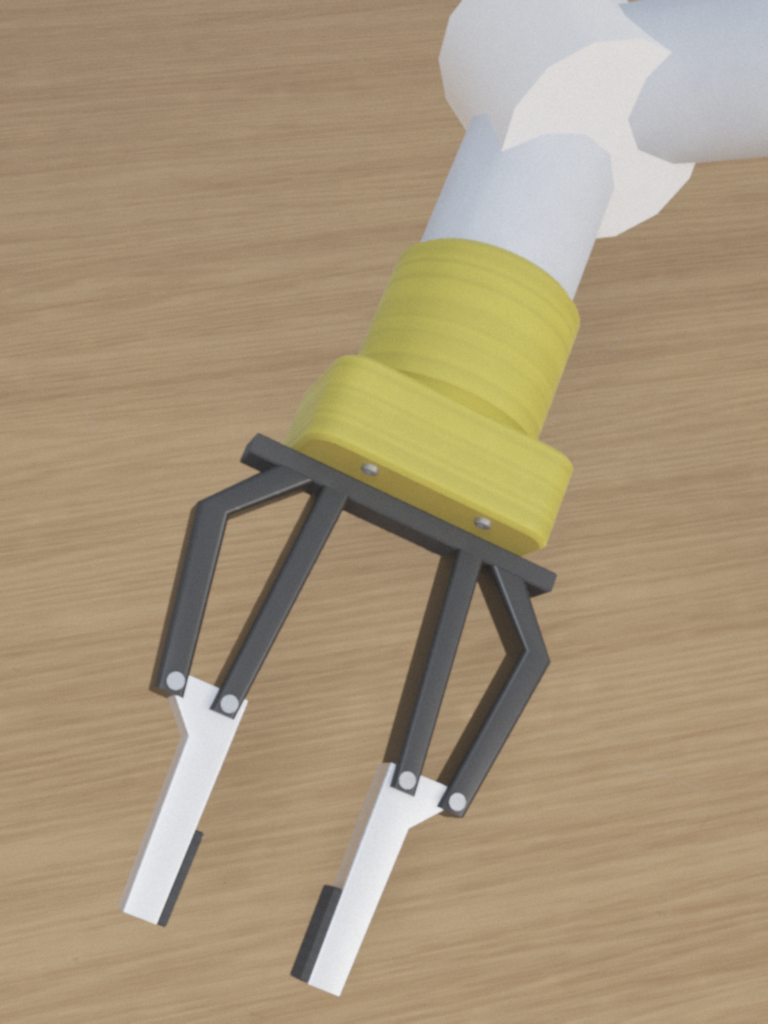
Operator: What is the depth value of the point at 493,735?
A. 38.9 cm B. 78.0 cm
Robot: A. 38.9 cm
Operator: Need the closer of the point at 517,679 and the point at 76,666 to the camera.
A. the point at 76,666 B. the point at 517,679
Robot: B. the point at 517,679
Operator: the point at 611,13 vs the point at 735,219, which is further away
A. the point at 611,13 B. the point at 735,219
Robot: B. the point at 735,219
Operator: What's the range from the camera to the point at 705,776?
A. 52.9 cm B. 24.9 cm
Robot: A. 52.9 cm
